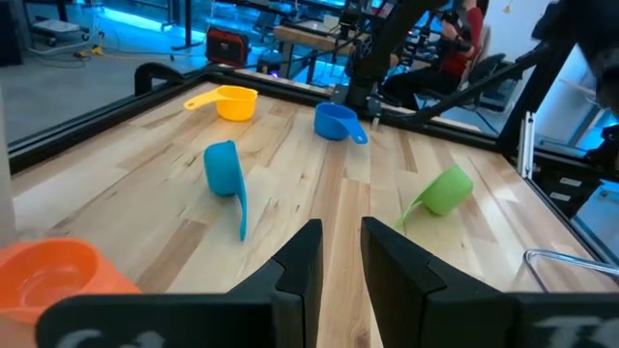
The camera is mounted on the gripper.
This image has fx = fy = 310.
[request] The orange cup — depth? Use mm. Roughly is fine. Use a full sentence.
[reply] Measured from the camera, the orange cup is 241 millimeters away.
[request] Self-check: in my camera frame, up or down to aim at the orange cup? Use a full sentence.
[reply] Pointing the TCP at the orange cup means moving it in the image down.
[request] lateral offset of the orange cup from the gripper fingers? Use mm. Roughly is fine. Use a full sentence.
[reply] Lining my fingers up with the orange cup takes a sideways move of 212 millimeters left.
